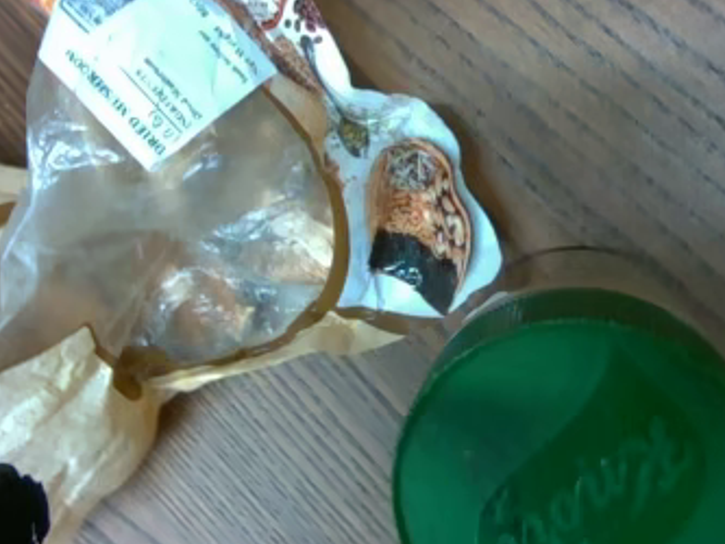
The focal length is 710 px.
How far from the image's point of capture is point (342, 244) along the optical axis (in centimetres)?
18.1

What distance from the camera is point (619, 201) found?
0.186 meters

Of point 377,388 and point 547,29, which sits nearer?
point 547,29

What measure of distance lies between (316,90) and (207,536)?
153mm

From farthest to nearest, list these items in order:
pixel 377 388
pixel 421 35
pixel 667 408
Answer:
pixel 377 388
pixel 421 35
pixel 667 408

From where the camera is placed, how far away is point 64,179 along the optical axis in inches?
6.24

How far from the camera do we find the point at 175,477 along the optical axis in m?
0.241

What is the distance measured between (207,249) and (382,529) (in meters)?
0.103

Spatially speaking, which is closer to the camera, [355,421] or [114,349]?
[114,349]

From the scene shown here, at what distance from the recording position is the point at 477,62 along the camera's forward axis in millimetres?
191

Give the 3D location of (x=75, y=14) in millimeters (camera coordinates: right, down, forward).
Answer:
(-63, -57, 158)

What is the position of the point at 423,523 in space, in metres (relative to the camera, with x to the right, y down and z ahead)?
(0.011, 0.044, 0.125)

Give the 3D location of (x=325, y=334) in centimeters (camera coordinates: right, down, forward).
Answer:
(-1.0, 1.7, 19.9)

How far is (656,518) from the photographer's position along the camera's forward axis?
0.115 metres

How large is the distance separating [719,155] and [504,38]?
0.065 metres

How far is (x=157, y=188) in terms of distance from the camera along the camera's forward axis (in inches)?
6.55

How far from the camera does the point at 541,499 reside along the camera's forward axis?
4.71 inches

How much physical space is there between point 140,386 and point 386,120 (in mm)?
103

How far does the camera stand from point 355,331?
19.7 centimetres

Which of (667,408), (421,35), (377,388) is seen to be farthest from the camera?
(377,388)

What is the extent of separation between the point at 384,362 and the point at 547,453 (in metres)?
0.098

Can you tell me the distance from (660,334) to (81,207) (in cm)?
12.6

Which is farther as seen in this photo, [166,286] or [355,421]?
[355,421]
